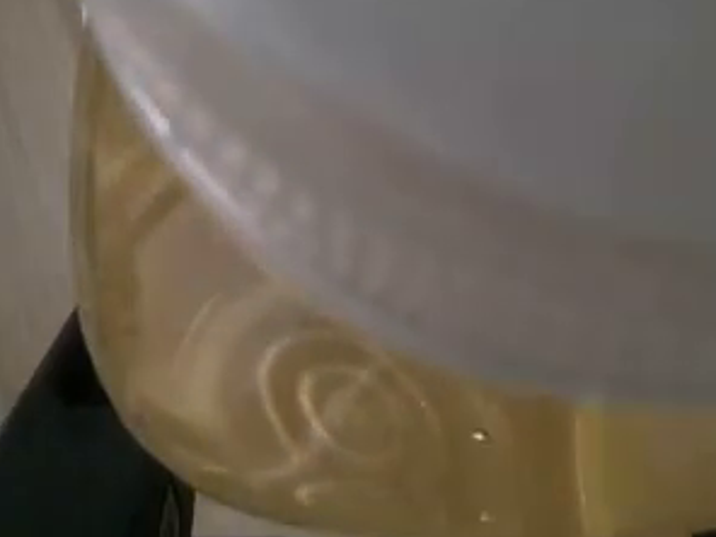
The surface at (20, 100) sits 43 cm from the camera.
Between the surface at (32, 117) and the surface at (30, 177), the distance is 4 cm.
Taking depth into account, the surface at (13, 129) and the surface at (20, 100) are 2 cm apart.
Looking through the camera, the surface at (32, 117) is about 43 cm away.
